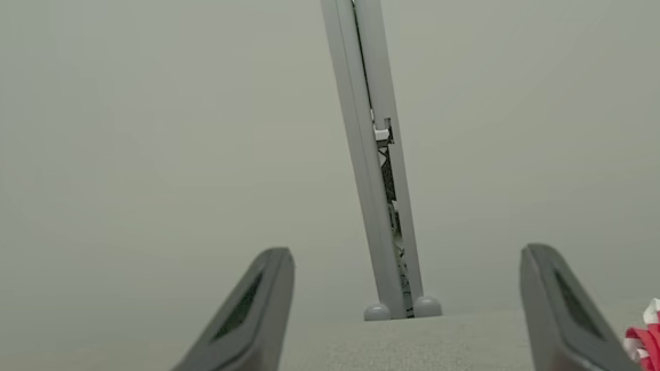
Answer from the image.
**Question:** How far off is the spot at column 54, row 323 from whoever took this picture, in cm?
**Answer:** 90.2 cm.

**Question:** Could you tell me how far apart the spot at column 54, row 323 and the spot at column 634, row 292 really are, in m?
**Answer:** 0.858 m or so.

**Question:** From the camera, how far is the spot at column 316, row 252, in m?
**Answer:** Maybe 0.794 m.

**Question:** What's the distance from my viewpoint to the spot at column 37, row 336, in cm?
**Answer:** Somewhere near 91.4 cm.

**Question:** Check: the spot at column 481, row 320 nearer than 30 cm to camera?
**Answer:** nope

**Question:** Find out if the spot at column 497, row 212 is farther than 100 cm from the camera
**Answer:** nope

